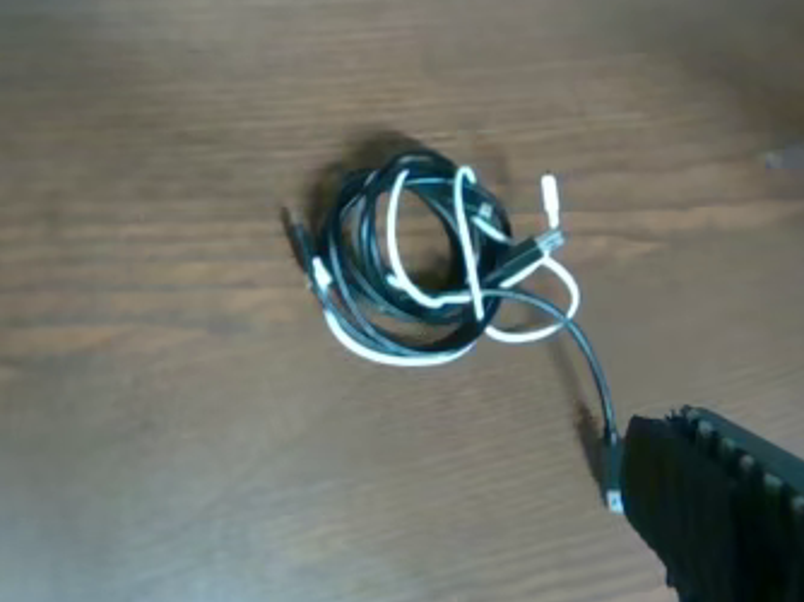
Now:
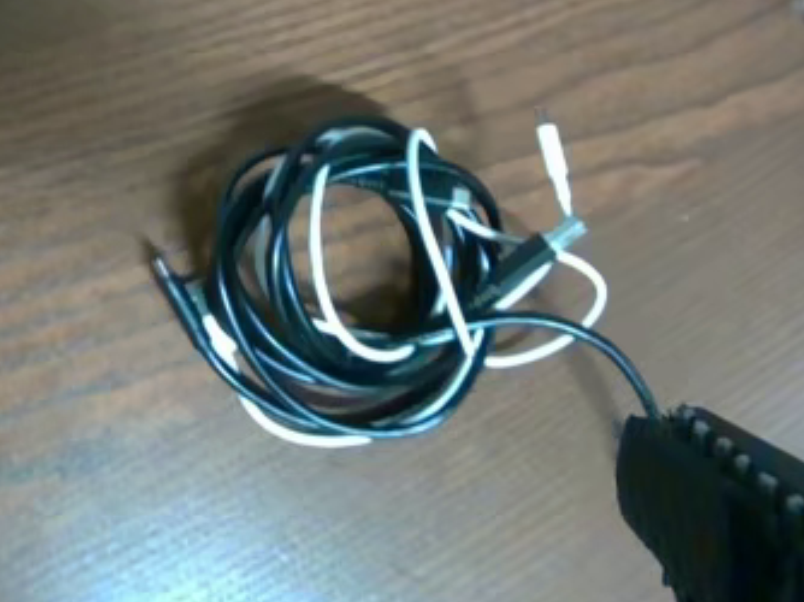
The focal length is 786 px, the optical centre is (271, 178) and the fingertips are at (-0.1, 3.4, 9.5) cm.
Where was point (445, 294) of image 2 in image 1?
[469, 273]
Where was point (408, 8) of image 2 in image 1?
[472, 103]
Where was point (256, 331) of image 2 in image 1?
[348, 270]
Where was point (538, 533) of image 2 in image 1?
[513, 461]
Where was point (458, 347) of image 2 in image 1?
[472, 308]
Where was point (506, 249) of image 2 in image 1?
[511, 249]
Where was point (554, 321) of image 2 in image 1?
[542, 302]
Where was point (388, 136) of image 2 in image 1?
[444, 165]
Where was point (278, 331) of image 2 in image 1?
[362, 272]
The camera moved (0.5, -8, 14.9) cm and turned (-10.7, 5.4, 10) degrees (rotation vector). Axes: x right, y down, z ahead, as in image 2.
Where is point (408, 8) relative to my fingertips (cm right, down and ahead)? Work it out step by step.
In image 1: (472, 103)
Lens distortion: small
With the camera's turn undone = (472, 103) rotated by (10.7, -5.4, -10) degrees = (372, -75)
Disparity in y = -75 - 8 = -83 px
Pixels from centre = -75 - 178 = -253 px
Depth = (focal length · move down - pixels from centre · move ahead) / disparity = (786 · (-8) - (-253) · 14.9) / (-83) = (-6288 - (-3769.7)) / (-83) = -2518.3 / (-83) = 30.3 cm
Right of the camera = (x - centre x) · depth / focal length = (408 - 271) · 30.3 / 786 = 5.3 cm
Down from the camera = (y - centre y) · depth / focal length = (8 - 178) · 30.3 / 786 = -6.6 cm
Offset = (right, down, depth) - fingertips = (5.3, -6.6, 30.3) - (-0.1, 3.4, 9.5) = (5.4, -10.0, 20.8) cm
Between the fingers? no
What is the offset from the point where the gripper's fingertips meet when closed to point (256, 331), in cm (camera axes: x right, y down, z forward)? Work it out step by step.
In image 1: (348, 270)
Lens distortion: small
With the camera's turn undone = (348, 270) rotated by (10.7, -5.4, -10) degrees = (276, 115)
Disparity in y = 115 - 331 = -216 px
Pixels from centre = 115 - 178 = -63 px
Depth = (focal length · move down - pixels from centre · move ahead) / disparity = (786 · (-8) - (-63) · 14.9) / (-216) = (-6288 - (-938.7)) / (-216) = -5349.3 / (-216) = 24.8 cm
Right of the camera = (x - centre x) · depth / focal length = (256 - 271) · 24.8 / 786 = -0.5 cm
Down from the camera = (y - centre y) · depth / focal length = (331 - 178) · 24.8 / 786 = 4.8 cm
Offset = (right, down, depth) - fingertips = (-0.5, 4.8, 24.8) - (-0.1, 3.4, 9.5) = (-0.4, 1.4, 15.3) cm
Between the fingers? no
